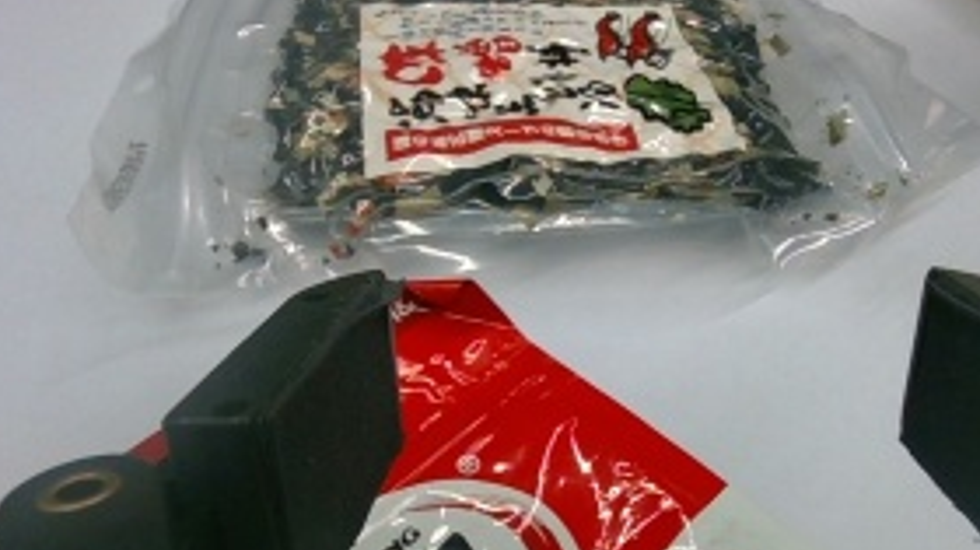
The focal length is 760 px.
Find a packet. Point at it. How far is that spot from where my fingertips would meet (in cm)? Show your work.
Where the fingertips would meet: pixel (638, 321), depth: about 10.8 cm
Packet: pixel (376, 113), depth: about 23.5 cm
Forward = object depth - fingertip depth = 23.5 - 10.8 = 12.7 cm
Right of the fingertips: about -7.6 cm
Down from the fingertips: about -7.0 cm
Distance = sqrt(forward^2 + right^2 + down^2) = sqrt(12.7^2 + (-7.6)^2 + (-7.0)^2) = 16.4 cm
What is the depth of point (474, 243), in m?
0.212
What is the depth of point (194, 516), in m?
0.073
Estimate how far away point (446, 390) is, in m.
0.186
